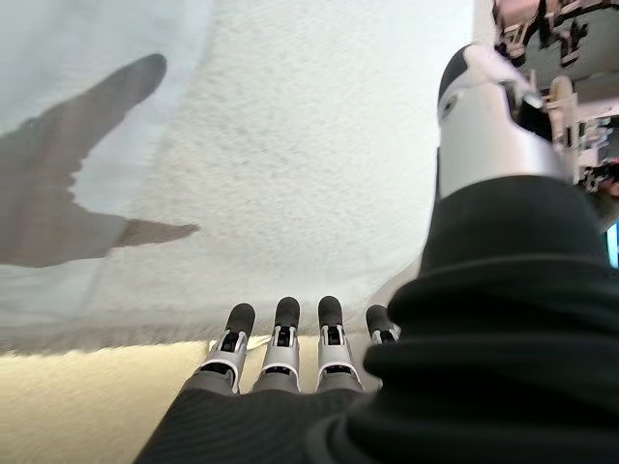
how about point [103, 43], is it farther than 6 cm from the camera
Yes
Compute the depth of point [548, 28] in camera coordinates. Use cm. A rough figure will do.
171
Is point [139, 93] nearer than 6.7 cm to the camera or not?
No
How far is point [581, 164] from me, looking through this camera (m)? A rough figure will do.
1.48
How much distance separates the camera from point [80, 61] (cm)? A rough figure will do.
12
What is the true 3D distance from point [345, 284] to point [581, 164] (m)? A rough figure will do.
1.75
